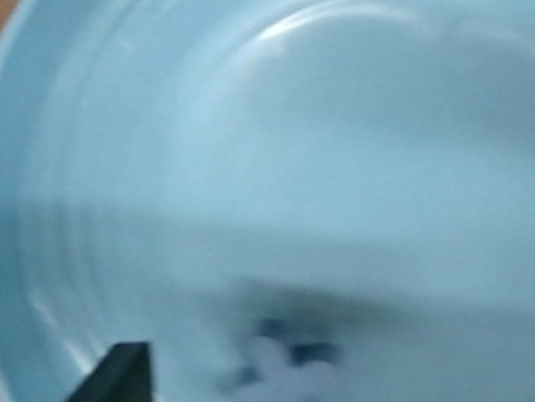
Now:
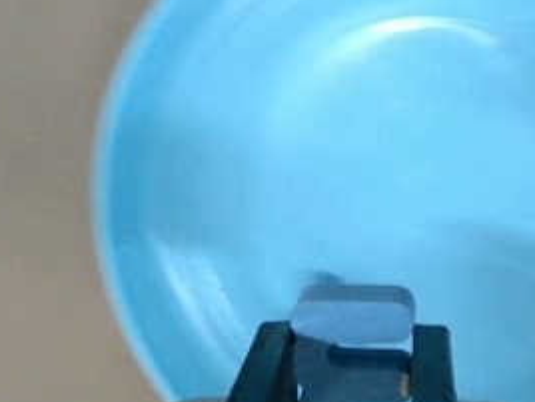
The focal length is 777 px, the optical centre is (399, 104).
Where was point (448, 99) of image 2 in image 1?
[393, 92]
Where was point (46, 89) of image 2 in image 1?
out of view
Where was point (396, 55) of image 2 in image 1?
[325, 45]
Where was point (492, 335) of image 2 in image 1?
[471, 367]
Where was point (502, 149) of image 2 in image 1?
[462, 145]
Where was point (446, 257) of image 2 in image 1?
[408, 282]
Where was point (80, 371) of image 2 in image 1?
out of view
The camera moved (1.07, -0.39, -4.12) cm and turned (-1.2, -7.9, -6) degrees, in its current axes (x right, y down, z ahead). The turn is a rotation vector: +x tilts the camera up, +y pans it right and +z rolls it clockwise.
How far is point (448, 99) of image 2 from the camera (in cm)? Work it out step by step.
Same point in image 1: (393, 92)
Lens distortion: small
Corrected for the turn = (393, 92) rotated by (1.2, 7.9, 6) degrees = (503, 81)
Shift in x = 503 - 448 = 55 px
Pixels from centre = 503 - 399 = 104 px
Depth = (focal length * move right - pixels from centre * move ahead) / shift = (777 * 1.07 - 104 * (-4.12)) / 55 = (831.39 - (-428.48)) / 55 = 1259.87 / 55 = 22.9 cm
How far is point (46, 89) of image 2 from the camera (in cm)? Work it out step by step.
Same point in image 1: out of view, so can't triangulate
Depth ≈ 25.6 cm
